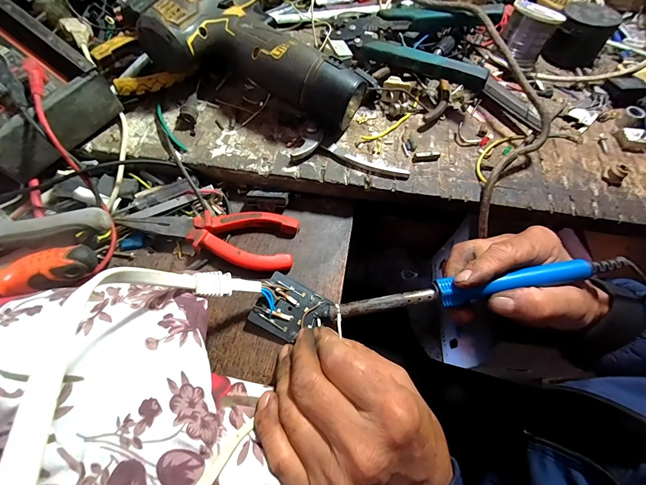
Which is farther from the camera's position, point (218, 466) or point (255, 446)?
point (255, 446)

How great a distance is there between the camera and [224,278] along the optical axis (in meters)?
0.21

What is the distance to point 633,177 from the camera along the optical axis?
29.6cm

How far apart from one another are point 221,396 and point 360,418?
8.3 centimetres

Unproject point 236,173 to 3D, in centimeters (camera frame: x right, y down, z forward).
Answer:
(-7.7, -6.1, 27.7)

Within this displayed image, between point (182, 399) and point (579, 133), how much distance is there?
0.41 metres

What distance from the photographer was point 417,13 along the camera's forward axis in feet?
1.08

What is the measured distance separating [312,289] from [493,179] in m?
0.18

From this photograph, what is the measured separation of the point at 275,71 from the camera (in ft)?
0.85

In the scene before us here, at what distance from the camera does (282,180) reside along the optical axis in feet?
0.91

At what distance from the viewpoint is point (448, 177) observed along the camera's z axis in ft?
0.92

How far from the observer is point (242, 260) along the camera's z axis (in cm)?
25.4

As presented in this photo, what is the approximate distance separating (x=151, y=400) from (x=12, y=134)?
0.22m

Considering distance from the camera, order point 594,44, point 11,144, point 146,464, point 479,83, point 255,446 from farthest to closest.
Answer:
point 594,44 → point 479,83 → point 11,144 → point 255,446 → point 146,464

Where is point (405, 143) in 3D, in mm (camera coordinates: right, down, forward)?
(77, -92, 291)

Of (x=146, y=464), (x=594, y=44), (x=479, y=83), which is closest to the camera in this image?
(x=146, y=464)

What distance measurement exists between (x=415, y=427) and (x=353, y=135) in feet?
0.78

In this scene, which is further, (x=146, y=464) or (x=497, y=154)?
(x=497, y=154)

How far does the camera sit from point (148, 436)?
0.15 meters

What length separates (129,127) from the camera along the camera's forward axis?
0.29 metres

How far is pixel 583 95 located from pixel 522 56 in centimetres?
8.7

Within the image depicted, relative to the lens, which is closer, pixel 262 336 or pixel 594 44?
pixel 262 336

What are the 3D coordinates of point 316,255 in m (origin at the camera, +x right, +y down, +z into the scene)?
(-0.006, 0.012, 0.275)
